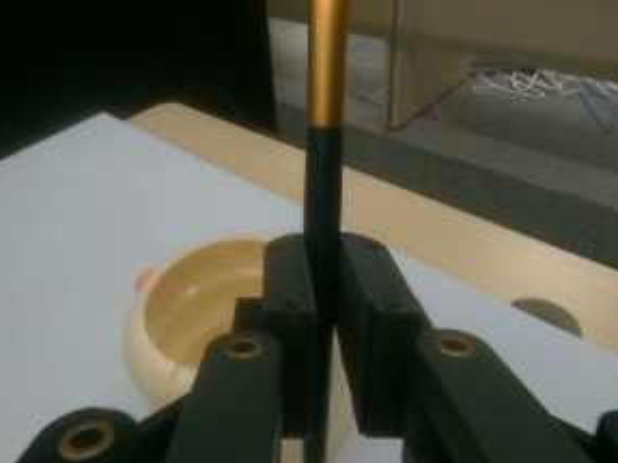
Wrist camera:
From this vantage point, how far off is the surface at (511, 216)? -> around 56.3 inches
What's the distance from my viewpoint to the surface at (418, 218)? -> around 16.8 inches
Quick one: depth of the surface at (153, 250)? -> around 15.0 inches
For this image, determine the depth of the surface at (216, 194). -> around 17.2 inches
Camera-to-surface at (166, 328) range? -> around 9.2 inches
